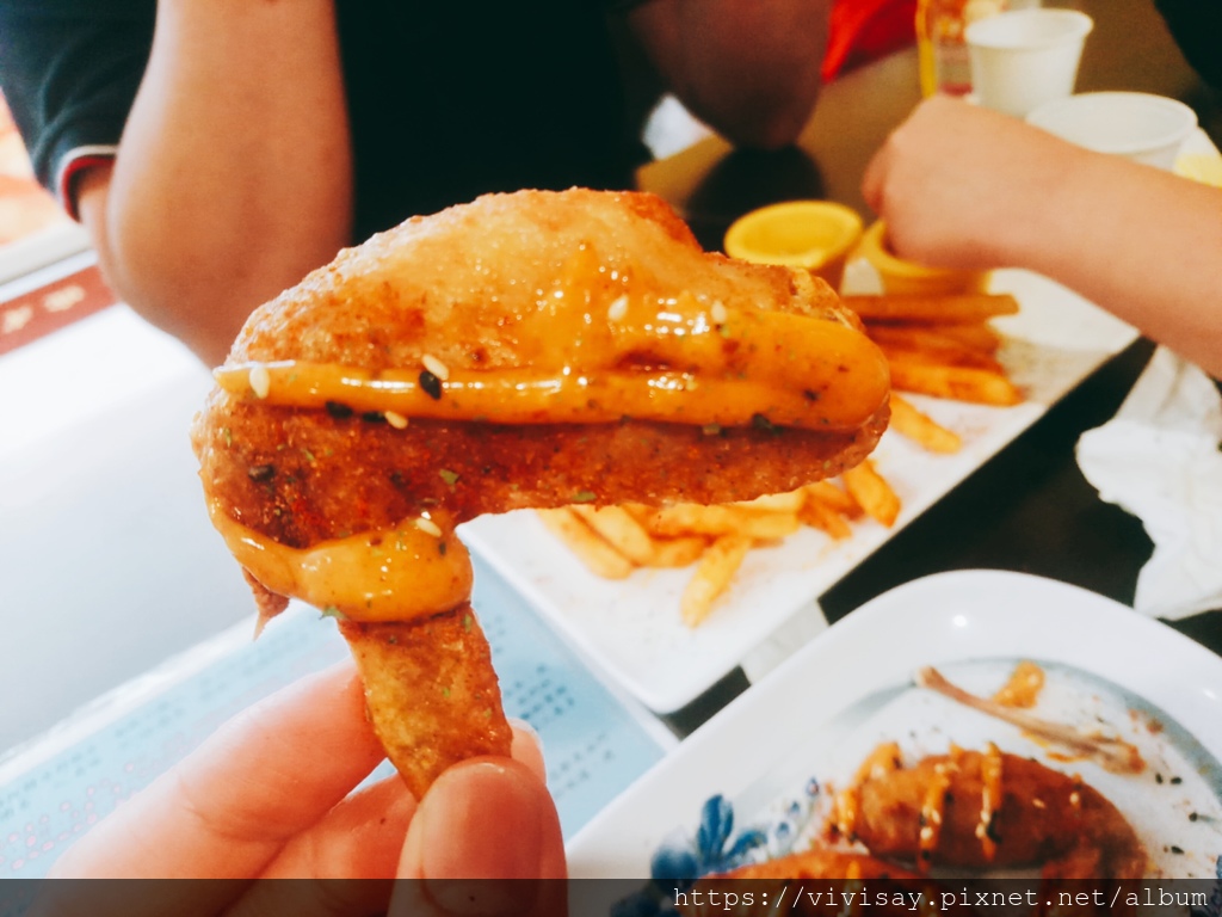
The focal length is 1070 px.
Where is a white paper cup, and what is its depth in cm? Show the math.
Location: (1121, 124)
Edges: (1028, 115), (1190, 133)
Span in the image = √((1190 - 1028)² + (133 - 115)²) = 163 px
Actual span ≈ 7.6 cm
Distance = focal length × actual span / span in the image = 1070 × 7.6 / 163 = 49.9 cm
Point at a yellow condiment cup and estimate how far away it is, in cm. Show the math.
Location: (797, 237)
Edges: (726, 235), (861, 238)
Span in the image = √((861 - 726)² + (238 - 235)²) = 135 px
Actual span ≈ 6.2 cm
Distance = focal length × actual span / span in the image = 1070 × 6.2 / 135 = 49.1 cm
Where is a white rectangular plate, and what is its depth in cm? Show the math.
Location: (803, 559)
Edges: (578, 647), (1130, 328)
Span in the image = √((1130 - 578)² + (647 - 328)²) = 638 px
Actual span ≈ 23.8 cm
Distance = focal length × actual span / span in the image = 1070 × 23.8 / 638 = 39.9 cm
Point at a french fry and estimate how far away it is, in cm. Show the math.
Location: (931, 307)
Edges: (846, 305), (1017, 307)
Span in the image = √((1017 - 846)² + (307 - 305)²) = 171 px
Actual span ≈ 7.3 cm
Distance = focal length × actual span / span in the image = 1070 × 7.3 / 171 = 45.7 cm
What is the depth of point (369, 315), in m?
0.225
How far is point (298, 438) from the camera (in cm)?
23.1
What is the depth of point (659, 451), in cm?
23.5
